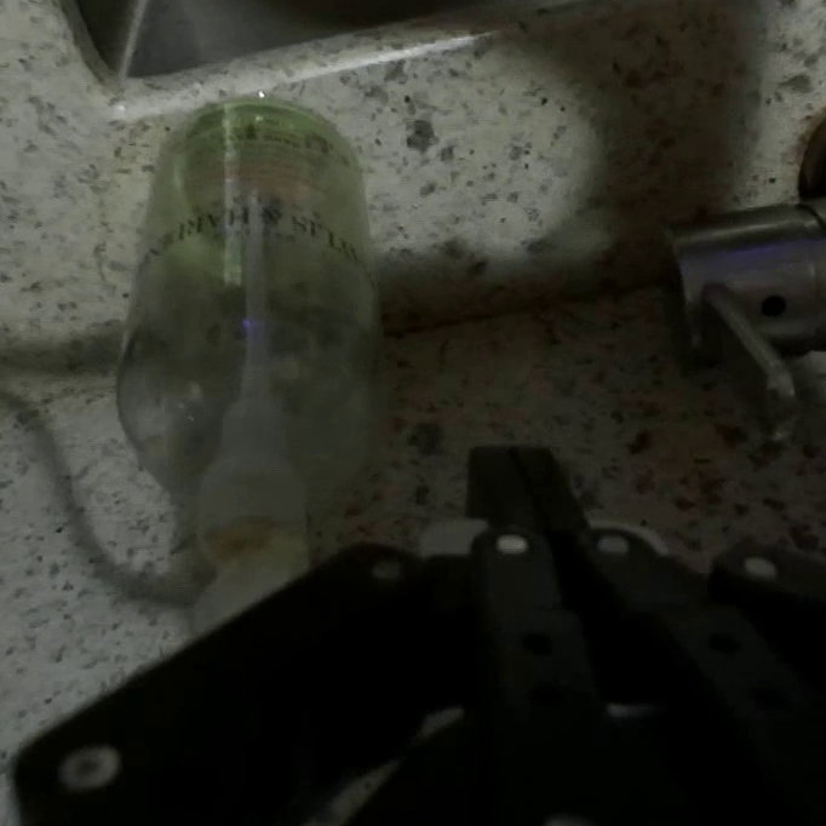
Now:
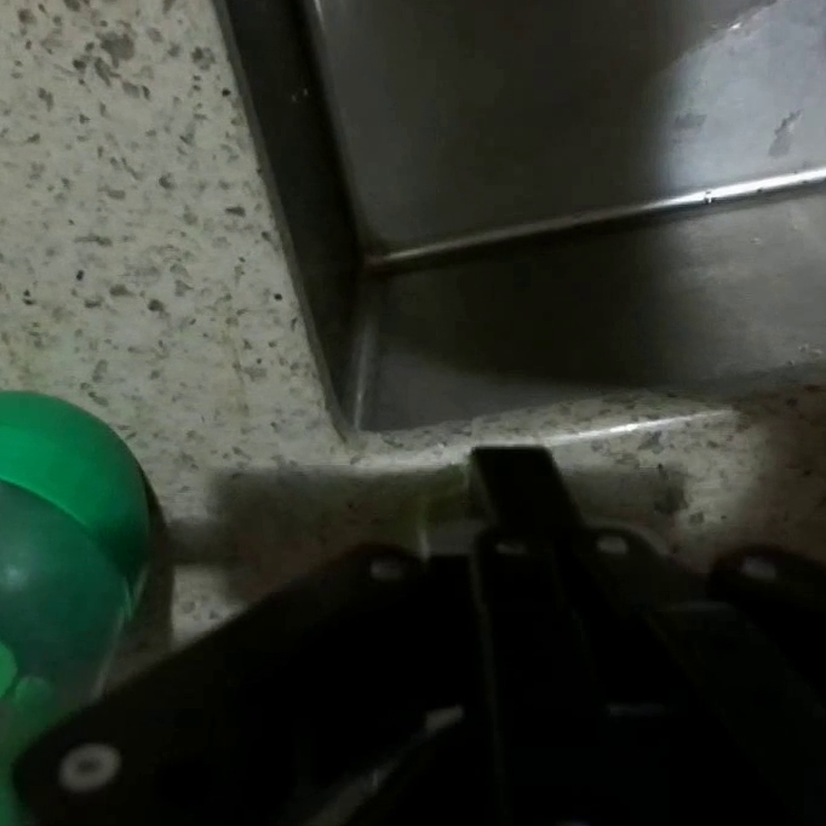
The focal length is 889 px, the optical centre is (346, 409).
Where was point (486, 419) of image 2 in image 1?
[243, 59]
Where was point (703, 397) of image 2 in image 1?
[444, 24]
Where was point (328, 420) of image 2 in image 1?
[79, 57]
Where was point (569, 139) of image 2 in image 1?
out of view
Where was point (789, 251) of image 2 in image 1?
out of view
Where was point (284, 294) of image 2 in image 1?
out of view
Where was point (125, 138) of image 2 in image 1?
out of view
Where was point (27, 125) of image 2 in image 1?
out of view
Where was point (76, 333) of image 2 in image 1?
out of view
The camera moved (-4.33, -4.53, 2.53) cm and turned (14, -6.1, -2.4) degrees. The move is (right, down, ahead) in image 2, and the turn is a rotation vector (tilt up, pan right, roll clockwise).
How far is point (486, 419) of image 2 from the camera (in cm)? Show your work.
Match in image 1: (243, 59)
Lens distortion: small
Corrected for the turn = (243, 59) rotated by (-14, 6.1, 2.4) degrees = (351, 292)
Parallax in x = 351 - 486 = -135 px
Pixels from centre = 351 - 346 = 5 px
Depth = (focal length · move right - pixels from centre · move ahead) / parallax = (889 · (-4.33) - 5 · 2.53) / (-135) = (-3849.37 - 12.65) / (-135) = -3862.02 / (-135) = 28.6 cm
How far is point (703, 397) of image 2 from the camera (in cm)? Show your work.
Match in image 1: (444, 24)
Lens distortion: small
Corrected for the turn = (444, 24) rotated by (-14, 6.1, 2.4) degrees = (542, 263)
Parallax in x = 542 - 703 = -161 px
Pixels from centre = 542 - 346 = 196 px
Depth = (focal length · move right - pixels from centre · move ahead) / parallax = (889 · (-4.33) - 196 · 2.53) / (-161) = (-3849.37 - 495.88) / (-161) = -4345.25 / (-161) = 27.0 cm
